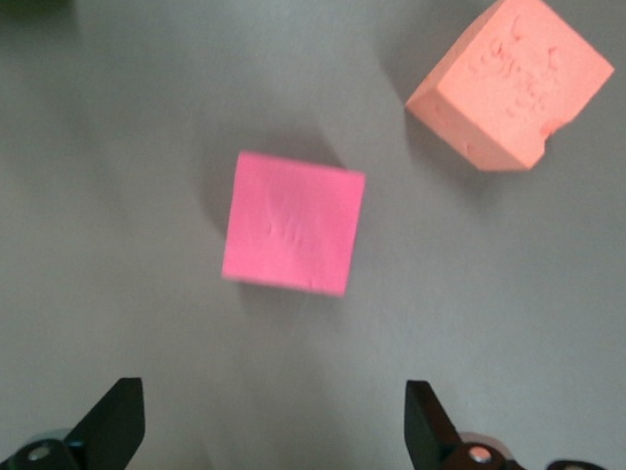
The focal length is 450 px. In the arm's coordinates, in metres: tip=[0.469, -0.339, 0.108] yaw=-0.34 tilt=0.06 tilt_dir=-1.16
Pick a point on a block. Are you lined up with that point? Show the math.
Block: at (519, 74)
Where the gripper would land: (278, 315)
Offset right in the picture ≈ 0.117 m
Offset up in the picture ≈ 0.131 m
Picture right, in the arm's axes = (cos(yaw), sin(yaw)) = (cos(-0.34), sin(-0.34)) = (0.943, -0.333)
Picture up, in the arm's axes = (-sin(yaw), cos(yaw)) = (0.333, 0.943)
Move = offset right · picture right + offset up · picture up = 0.117 · (0.943, -0.333) + 0.131 · (0.333, 0.943) = (0.154, 0.085) m
New position = tip + move = (0.469, -0.339) + (0.154, 0.085) = (0.623, -0.254) m
Length of the move = √(0.154² + 0.085²) = 0.176 m
Lined up (within 0.02 m)? 0.176 ≥ 0.02, so no
